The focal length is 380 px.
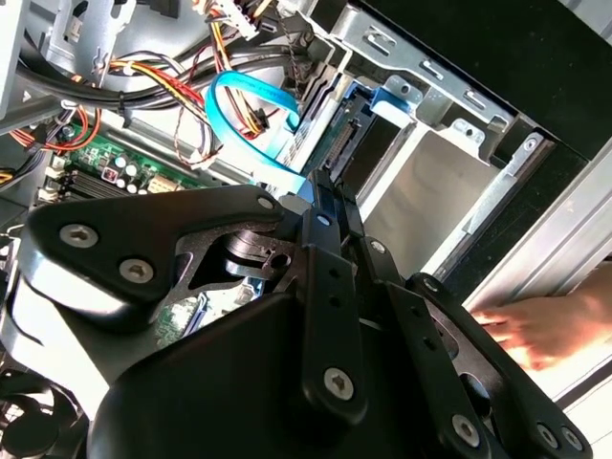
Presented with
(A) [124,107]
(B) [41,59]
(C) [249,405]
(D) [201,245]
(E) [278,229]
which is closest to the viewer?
(C) [249,405]

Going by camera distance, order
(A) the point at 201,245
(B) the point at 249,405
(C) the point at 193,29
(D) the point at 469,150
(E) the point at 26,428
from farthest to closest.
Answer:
(E) the point at 26,428, (C) the point at 193,29, (D) the point at 469,150, (A) the point at 201,245, (B) the point at 249,405

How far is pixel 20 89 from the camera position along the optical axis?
214 millimetres

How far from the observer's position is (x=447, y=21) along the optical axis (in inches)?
5.08

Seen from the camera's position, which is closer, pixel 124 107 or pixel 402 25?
pixel 402 25

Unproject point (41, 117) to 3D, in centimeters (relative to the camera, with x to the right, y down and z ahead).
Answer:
(-16.7, -7.0, 23.8)

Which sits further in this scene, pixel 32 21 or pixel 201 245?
pixel 32 21

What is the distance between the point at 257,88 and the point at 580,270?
40.3cm

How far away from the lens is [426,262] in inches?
7.60

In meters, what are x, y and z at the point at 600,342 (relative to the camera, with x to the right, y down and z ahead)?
(0.305, 0.119, 0.386)

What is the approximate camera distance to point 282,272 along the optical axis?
0.384ft

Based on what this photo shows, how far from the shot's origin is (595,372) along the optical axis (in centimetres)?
43.6

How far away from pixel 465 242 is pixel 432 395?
119 mm

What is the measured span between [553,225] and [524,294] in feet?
0.274

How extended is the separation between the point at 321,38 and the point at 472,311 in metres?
0.329

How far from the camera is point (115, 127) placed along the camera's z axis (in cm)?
29.6

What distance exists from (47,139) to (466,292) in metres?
0.293

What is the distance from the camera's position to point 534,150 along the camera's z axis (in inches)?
6.27

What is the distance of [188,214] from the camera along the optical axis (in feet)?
0.304

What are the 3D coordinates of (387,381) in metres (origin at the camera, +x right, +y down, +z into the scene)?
(0.018, 0.032, 0.079)

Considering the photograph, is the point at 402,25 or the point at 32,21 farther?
the point at 32,21

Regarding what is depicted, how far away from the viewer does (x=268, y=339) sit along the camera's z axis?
0.077 m

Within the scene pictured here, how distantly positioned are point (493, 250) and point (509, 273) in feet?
0.869
